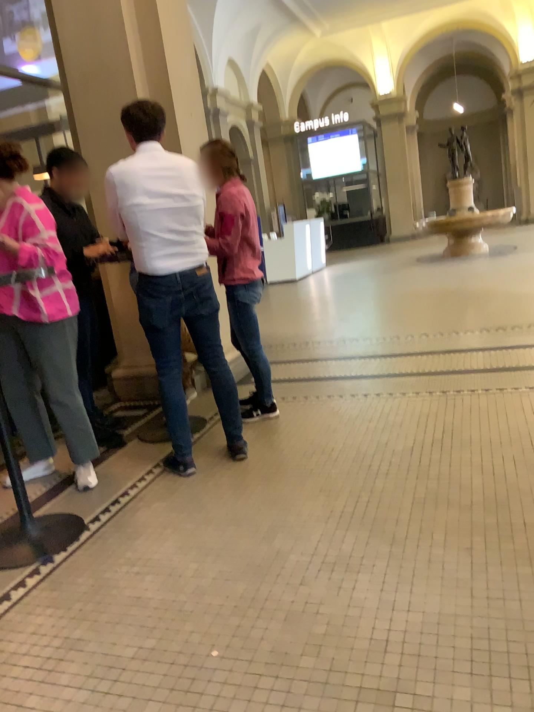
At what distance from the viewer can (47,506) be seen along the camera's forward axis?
2.80m

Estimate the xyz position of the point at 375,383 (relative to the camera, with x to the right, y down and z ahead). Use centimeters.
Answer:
(72, 20, 396)

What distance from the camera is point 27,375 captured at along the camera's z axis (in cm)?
303

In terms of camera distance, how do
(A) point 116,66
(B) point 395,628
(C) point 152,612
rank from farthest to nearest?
(A) point 116,66, (C) point 152,612, (B) point 395,628

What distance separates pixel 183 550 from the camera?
2.24 meters

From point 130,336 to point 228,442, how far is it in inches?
74.2

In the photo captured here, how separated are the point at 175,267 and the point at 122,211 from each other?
1.14 ft

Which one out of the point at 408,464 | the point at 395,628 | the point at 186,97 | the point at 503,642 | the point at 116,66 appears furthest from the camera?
the point at 186,97

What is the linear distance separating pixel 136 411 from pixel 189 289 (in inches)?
58.4

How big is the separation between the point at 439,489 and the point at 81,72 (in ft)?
11.9

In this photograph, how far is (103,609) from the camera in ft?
6.39

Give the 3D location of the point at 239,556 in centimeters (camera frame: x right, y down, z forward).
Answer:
(-10, 73, 215)

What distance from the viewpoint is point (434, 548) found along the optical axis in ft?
6.61

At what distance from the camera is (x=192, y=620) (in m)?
1.83

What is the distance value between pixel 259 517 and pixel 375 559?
0.58 meters

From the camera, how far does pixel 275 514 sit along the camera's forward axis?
2420 millimetres

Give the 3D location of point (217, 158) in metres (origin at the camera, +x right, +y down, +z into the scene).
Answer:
(-0.28, -1.07, 3.23)

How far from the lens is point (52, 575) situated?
2195mm

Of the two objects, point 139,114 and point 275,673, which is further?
point 139,114

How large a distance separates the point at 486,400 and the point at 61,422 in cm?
232

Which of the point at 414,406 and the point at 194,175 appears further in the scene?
the point at 414,406

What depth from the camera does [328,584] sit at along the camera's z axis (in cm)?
190

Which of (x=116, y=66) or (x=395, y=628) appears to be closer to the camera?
(x=395, y=628)
